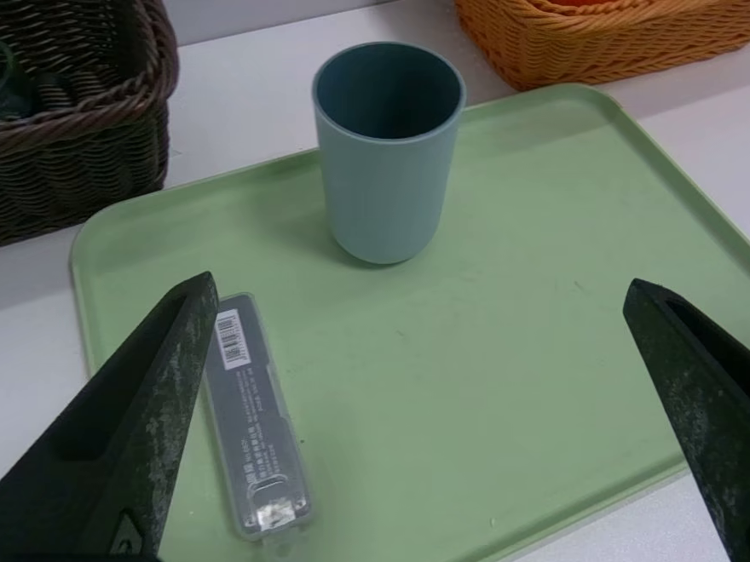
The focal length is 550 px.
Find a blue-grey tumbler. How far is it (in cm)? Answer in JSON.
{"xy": [387, 152], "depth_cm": 24.0}
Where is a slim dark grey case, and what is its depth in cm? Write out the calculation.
Position in the image: (255, 418)
Edges: (214, 424), (285, 408)
Size in the image = sqrt((285 - 214)^2 + (424 - 408)^2) = 73 px
Actual size ≈ 3.5 cm
Depth = focal length * actual size / size in the image = 550 * 3.5 / 73 = 26.4 cm
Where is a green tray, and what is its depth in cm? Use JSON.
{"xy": [515, 400], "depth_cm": 28.8}
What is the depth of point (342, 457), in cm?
27.0
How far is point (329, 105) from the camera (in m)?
0.27
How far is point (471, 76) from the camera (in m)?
0.43
